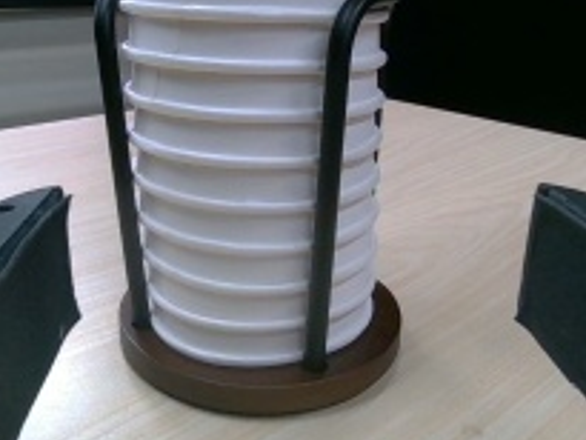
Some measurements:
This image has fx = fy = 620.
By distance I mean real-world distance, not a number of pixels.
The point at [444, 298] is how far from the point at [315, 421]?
0.102 m
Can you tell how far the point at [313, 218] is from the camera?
0.189 m
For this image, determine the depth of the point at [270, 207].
0.183 m
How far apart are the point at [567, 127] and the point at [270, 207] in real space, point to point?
0.782 m
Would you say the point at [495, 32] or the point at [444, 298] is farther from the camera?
the point at [495, 32]
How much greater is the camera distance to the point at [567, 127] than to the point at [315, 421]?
0.658 m
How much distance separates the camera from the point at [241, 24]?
0.165 m
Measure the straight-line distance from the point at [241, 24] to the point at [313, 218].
0.061 m
